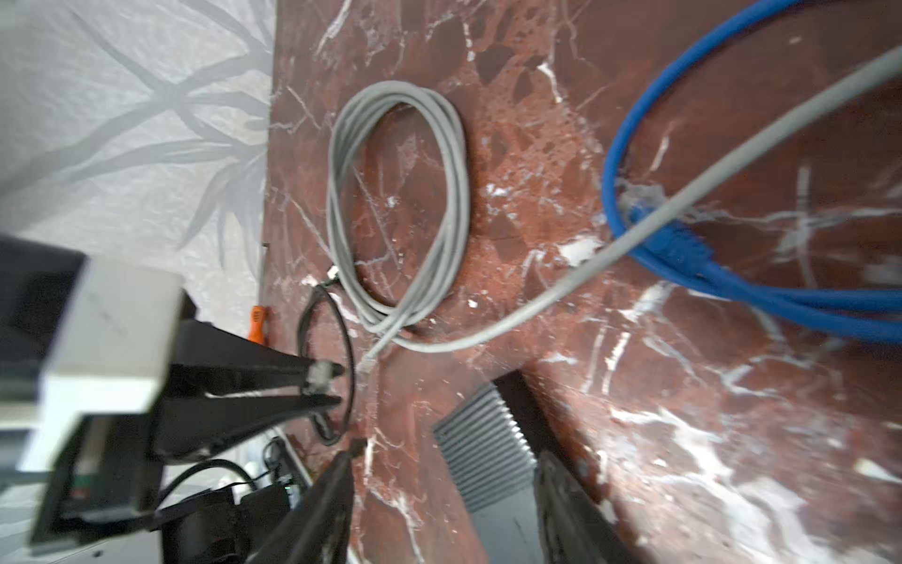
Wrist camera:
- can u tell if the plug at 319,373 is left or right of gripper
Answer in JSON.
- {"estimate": "left"}
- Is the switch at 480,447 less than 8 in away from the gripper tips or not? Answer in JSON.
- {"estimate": true}
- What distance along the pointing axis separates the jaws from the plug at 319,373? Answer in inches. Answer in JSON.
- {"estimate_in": 2.9}
